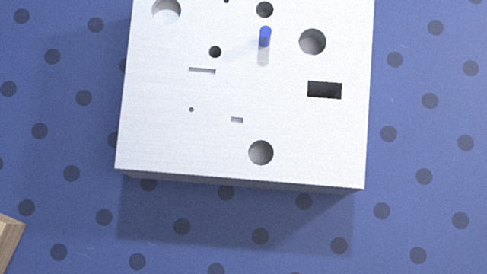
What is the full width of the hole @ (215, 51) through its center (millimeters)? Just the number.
10
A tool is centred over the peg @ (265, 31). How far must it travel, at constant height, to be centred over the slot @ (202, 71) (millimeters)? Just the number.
52
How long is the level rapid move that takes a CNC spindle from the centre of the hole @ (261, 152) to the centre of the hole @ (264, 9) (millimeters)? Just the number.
110
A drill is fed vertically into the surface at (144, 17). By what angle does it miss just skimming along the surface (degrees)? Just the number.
90
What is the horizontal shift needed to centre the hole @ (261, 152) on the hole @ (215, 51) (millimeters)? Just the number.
84
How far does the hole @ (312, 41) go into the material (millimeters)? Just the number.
24
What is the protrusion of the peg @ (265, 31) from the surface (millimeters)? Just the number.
25
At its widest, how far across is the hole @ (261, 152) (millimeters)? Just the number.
19
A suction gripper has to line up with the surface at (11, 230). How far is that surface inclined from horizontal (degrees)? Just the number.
90
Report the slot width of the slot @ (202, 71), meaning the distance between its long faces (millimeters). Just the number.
5
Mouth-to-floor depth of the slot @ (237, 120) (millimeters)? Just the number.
5
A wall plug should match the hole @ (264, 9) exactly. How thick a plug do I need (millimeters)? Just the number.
14
